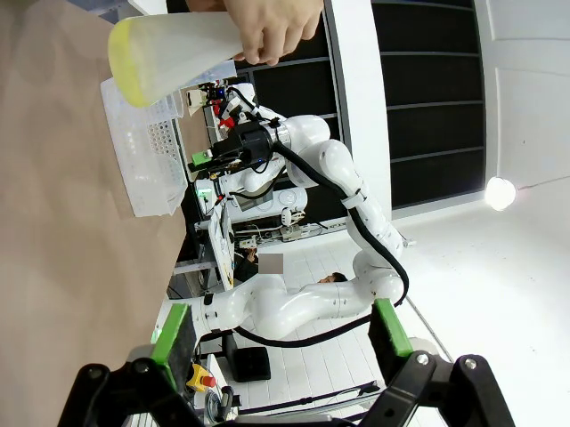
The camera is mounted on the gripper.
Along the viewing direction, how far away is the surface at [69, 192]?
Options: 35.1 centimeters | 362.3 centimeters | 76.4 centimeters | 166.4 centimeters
35.1 centimeters
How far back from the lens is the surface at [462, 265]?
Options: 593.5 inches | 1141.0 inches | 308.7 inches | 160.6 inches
160.6 inches
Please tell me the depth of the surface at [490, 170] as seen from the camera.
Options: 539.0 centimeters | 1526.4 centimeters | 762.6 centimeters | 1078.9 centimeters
539.0 centimeters
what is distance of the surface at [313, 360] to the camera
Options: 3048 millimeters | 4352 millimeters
3048 millimeters
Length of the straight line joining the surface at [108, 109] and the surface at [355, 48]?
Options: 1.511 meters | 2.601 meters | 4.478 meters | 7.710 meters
4.478 meters
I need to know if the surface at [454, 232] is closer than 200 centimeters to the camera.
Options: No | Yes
No
